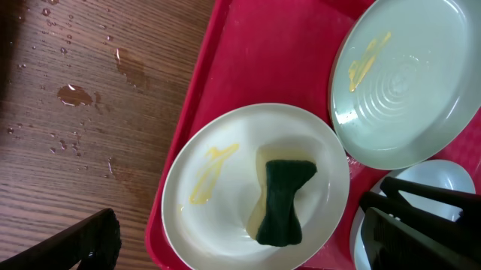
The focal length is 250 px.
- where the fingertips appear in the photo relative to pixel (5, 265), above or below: above
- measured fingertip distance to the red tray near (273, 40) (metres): 0.175
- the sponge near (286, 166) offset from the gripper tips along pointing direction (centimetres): 11.6
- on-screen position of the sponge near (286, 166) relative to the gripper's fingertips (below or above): above
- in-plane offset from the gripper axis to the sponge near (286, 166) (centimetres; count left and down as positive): -4.2, 5.0
